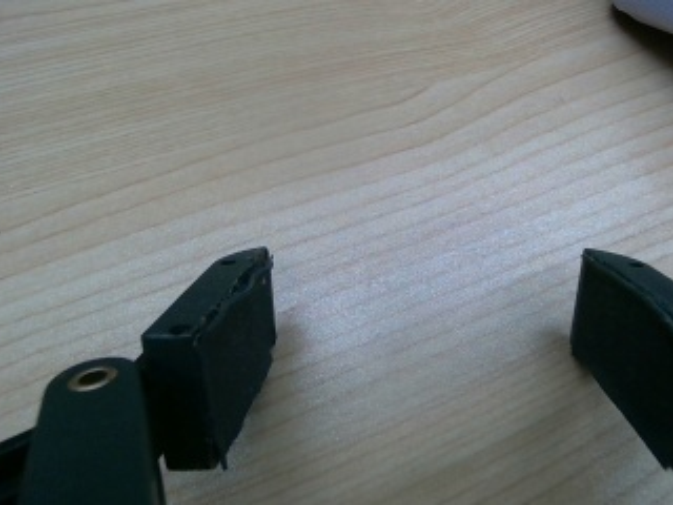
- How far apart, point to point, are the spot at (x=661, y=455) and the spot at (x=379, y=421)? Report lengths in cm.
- 5.1 centimetres.
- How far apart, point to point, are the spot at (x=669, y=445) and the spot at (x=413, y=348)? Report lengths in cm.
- 5.2 centimetres.
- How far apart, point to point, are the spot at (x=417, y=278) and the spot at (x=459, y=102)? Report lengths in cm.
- 6.4 centimetres.
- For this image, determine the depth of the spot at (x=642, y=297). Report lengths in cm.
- 6.8 centimetres.
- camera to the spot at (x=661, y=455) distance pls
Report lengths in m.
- 0.065 metres.
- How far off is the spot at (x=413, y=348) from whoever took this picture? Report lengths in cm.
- 10.3 centimetres.
